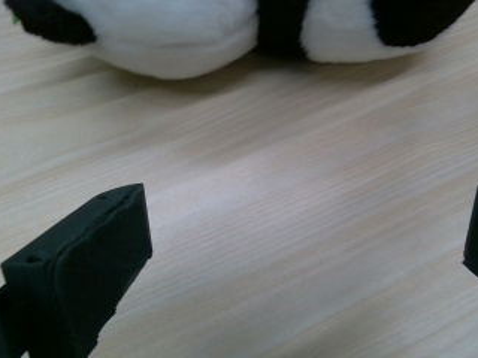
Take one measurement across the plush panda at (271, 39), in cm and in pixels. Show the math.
Actual span ≈ 17.8 cm
Endpoints: (47, 39), (435, 39)
Span in pixels = 435 − 47 = 388 px
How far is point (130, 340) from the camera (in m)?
0.12
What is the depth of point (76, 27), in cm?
13.5
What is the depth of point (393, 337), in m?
0.12
